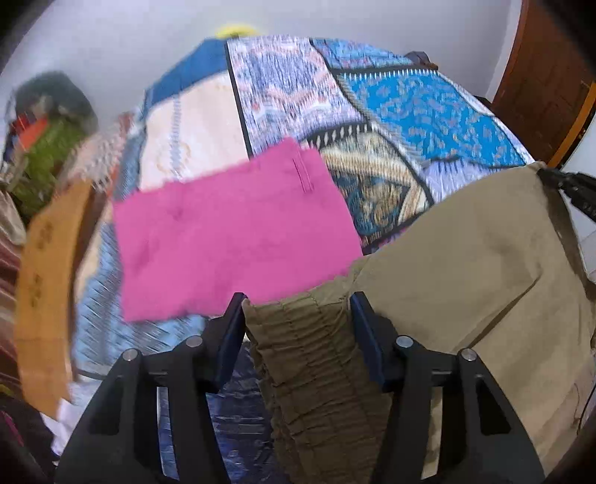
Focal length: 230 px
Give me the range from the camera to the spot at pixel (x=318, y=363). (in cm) 10.8
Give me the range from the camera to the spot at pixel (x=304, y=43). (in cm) 33.3
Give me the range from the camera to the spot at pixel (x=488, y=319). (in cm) 9.7
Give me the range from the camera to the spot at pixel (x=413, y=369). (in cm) 6.0
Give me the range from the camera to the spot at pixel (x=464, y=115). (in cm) 24.8
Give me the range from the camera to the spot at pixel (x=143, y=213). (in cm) 23.3
